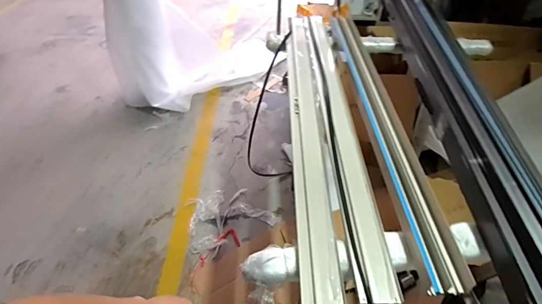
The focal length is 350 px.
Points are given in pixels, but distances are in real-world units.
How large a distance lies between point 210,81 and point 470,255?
233.7cm

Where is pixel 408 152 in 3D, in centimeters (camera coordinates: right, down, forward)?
(42.7, 0.2, 108.7)

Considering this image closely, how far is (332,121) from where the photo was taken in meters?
1.16

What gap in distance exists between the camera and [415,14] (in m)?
1.67

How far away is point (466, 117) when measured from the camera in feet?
3.34

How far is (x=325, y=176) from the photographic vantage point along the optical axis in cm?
98.5

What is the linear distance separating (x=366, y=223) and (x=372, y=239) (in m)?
0.05

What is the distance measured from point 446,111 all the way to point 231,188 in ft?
4.24

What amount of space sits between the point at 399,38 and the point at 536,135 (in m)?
0.83

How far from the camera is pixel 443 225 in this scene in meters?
0.86

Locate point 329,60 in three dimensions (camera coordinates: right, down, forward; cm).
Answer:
(25.0, -38.9, 149.2)

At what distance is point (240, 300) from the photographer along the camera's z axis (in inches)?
61.18

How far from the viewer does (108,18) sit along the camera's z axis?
7.385 ft

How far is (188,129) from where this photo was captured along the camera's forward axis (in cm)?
238.7

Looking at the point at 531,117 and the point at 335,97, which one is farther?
the point at 531,117

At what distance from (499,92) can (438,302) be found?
1391mm

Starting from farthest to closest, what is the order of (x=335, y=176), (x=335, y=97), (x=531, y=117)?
(x=531, y=117) > (x=335, y=97) > (x=335, y=176)

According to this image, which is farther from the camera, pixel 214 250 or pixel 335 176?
pixel 214 250

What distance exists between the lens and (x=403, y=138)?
112.8 cm

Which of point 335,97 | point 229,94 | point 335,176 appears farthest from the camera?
point 229,94

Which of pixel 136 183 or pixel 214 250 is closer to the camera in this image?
pixel 214 250

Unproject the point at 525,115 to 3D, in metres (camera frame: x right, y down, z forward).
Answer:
(1.260, -0.181, 1.740)

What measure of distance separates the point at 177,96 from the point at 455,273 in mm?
2153
